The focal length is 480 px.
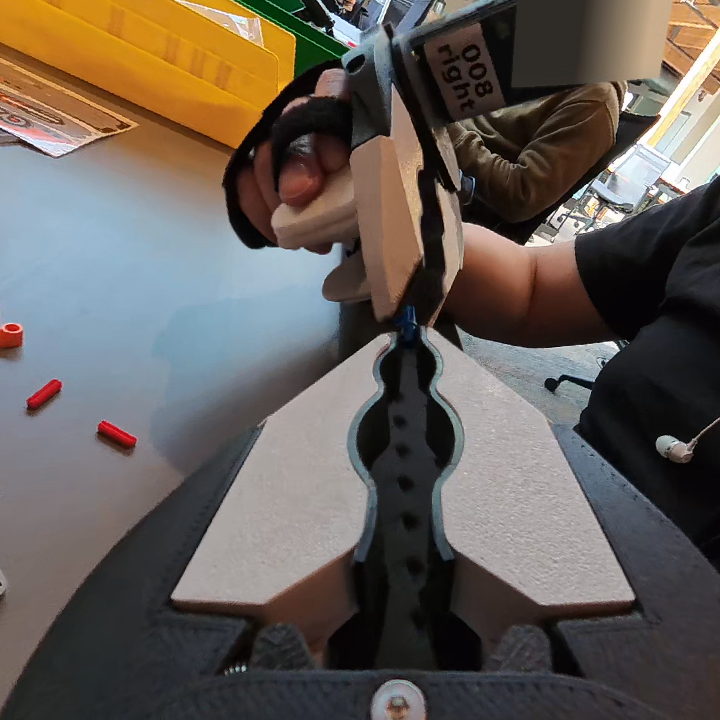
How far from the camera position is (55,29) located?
47.8 centimetres

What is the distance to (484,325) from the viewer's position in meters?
0.422

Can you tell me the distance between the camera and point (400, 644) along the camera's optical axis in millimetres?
168

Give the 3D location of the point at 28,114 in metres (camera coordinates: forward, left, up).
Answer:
(0.399, 0.242, 0.181)

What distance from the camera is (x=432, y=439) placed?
10.9 cm

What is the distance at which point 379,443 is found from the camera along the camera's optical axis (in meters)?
0.106

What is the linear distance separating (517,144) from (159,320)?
3.751 feet

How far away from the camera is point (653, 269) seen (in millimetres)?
358

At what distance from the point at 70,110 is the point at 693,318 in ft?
1.680

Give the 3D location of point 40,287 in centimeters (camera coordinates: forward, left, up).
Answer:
(26.7, 15.9, 3.5)

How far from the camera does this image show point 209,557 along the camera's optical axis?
7.3 centimetres

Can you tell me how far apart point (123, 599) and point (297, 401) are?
0.047 meters

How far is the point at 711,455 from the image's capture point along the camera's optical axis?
23.5cm

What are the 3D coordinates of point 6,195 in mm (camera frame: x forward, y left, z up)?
(316, 206, 96)

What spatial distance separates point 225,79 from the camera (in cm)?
49.4
